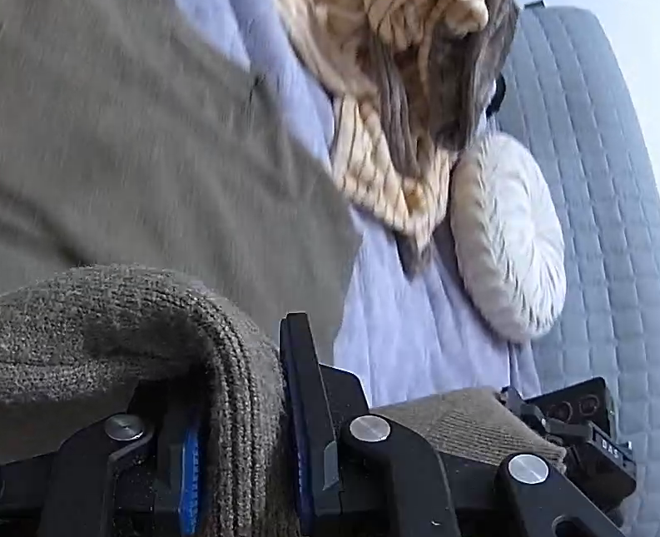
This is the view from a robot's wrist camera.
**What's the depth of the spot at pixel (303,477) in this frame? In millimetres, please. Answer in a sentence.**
The depth of the spot at pixel (303,477) is 79 mm.

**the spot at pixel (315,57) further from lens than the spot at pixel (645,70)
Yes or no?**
no

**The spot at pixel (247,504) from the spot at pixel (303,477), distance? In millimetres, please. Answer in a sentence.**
The spot at pixel (247,504) and the spot at pixel (303,477) are 11 mm apart.

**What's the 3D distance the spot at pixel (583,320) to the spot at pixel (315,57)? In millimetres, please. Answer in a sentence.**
The distance separating the spot at pixel (583,320) and the spot at pixel (315,57) is roughly 838 mm.

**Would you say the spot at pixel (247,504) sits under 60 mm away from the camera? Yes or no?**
no

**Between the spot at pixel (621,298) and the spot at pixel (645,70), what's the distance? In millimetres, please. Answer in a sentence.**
A string stretched from the spot at pixel (621,298) to the spot at pixel (645,70) would measure 891 mm.

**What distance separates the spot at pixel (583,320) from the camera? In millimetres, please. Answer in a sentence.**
The image puts the spot at pixel (583,320) at a depth of 1022 mm.

